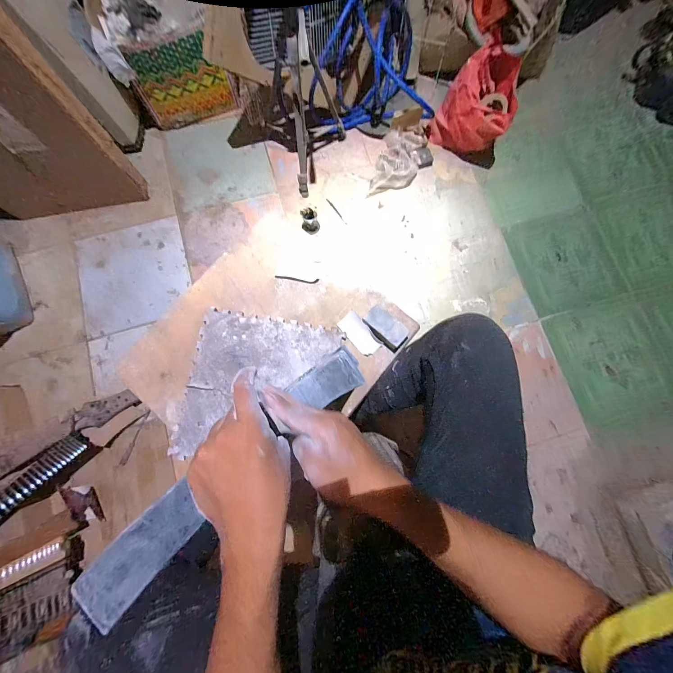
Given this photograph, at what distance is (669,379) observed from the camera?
1.035 m

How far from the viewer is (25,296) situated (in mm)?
1015

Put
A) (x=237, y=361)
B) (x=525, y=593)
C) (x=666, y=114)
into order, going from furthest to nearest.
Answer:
(x=666, y=114) > (x=237, y=361) > (x=525, y=593)

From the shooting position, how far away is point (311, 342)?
0.607 meters

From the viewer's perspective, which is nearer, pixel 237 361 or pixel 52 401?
pixel 237 361

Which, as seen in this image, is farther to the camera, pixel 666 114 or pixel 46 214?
pixel 666 114

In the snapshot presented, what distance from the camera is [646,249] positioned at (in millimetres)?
1097

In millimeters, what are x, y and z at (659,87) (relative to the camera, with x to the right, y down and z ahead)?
(1331, -1028, 1179)

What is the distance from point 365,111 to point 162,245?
38.02 inches

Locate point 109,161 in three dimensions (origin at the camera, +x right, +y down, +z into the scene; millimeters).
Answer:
(-724, -560, 912)

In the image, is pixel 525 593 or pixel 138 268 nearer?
pixel 525 593

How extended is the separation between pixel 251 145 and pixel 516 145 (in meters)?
1.098

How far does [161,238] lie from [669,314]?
1933 millimetres

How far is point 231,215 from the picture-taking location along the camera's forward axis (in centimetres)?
111.0

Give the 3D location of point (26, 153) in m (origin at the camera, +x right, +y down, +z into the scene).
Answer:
(-0.949, -0.560, 0.875)

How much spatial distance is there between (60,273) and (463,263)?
1.487 m

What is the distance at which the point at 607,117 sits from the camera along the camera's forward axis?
1178 millimetres

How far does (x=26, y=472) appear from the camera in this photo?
866 millimetres

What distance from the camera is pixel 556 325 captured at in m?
1.071

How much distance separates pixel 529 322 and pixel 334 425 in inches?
41.00

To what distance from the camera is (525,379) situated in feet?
3.382

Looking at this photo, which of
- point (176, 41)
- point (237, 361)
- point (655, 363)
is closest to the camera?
point (237, 361)

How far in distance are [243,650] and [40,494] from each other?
107.9 centimetres
